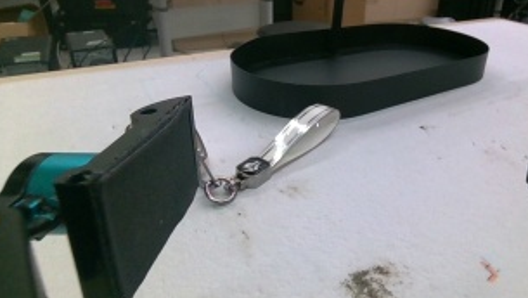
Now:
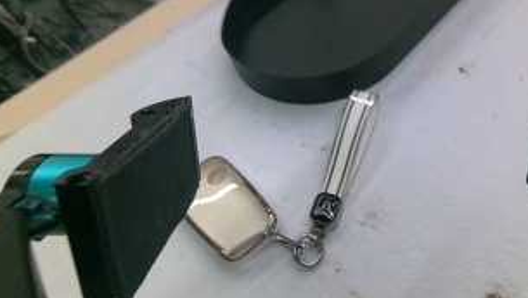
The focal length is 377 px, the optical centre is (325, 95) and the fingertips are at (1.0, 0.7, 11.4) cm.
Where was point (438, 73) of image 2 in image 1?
[401, 124]
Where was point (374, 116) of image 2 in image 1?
[330, 131]
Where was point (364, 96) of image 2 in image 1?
[325, 106]
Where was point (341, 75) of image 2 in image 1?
[315, 95]
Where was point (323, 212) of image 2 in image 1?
[248, 166]
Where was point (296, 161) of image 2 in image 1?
[247, 144]
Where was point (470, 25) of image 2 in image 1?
[441, 106]
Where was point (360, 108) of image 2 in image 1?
[319, 110]
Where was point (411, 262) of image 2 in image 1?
[312, 226]
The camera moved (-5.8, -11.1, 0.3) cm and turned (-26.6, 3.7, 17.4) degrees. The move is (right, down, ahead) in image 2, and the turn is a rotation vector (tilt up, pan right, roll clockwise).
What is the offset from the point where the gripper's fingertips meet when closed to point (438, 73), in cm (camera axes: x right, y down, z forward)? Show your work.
Match in image 1: (401, 124)
Lens distortion: small
Without the rotation = (401, 124) rotated by (26.6, -3.7, -17.4) degrees = (359, -79)
Parallax in y = -79 - 73 = -152 px
Pixels from centre = -79 - 95 = -174 px
Depth = (focal length · move down - pixels from centre · move ahead) / parallax = (377 · (-11.1) - (-174) · 0.3) / (-152) = (-4184.7 - (-52.2)) / (-152) = -4132.5 / (-152) = 27.2 cm
Right of the camera = (x - centre x) · depth / focal length = (438 - 325) · 27.2 / 377 = 8.2 cm
Down from the camera = (y - centre y) · depth / focal length = (73 - 95) · 27.2 / 377 = -1.6 cm
From the fingertips = (right, down, depth) - fingertips = (8.2, -1.6, 27.2) - (1.0, 0.7, 11.4) = (7.2, -2.3, 15.8) cm
Is that point where the fingertips would close? no
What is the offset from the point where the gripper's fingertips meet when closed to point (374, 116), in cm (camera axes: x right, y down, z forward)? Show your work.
Match in image 1: (330, 131)
Lens distortion: small
Without the rotation = (330, 131) rotated by (26.6, -3.7, -17.4) degrees = (288, -48)
Parallax in y = -48 - 116 = -164 px
Pixels from centre = -48 - 95 = -143 px
Depth = (focal length · move down - pixels from centre · move ahead) / parallax = (377 · (-11.1) - (-143) · 0.3) / (-164) = (-4184.7 - (-42.9)) / (-164) = -4141.8 / (-164) = 25.3 cm
Right of the camera = (x - centre x) · depth / focal length = (374 - 325) · 25.3 / 377 = 3.3 cm
Down from the camera = (y - centre y) · depth / focal length = (116 - 95) · 25.3 / 377 = 1.4 cm
From the fingertips = (right, down, depth) - fingertips = (3.3, 1.4, 25.3) - (1.0, 0.7, 11.4) = (2.3, 0.7, 13.9) cm
Is that point where the fingertips would close? no
